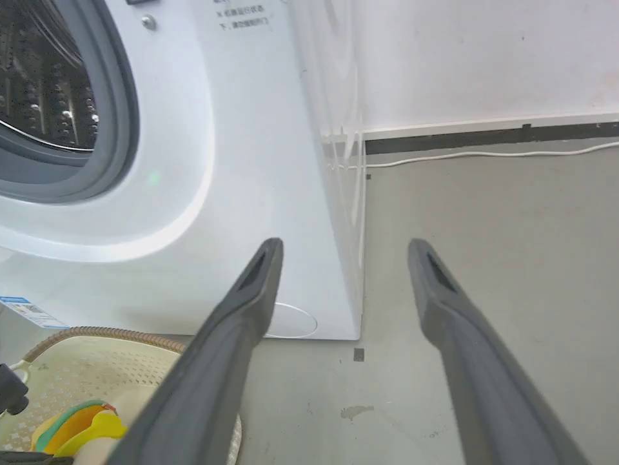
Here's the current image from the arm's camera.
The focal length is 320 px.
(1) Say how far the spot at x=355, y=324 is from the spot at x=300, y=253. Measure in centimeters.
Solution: roughly 17.0 cm
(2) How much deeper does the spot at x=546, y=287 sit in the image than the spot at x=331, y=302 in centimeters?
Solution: roughly 9.3 cm
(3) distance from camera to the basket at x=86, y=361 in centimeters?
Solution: roughly 48.0 cm
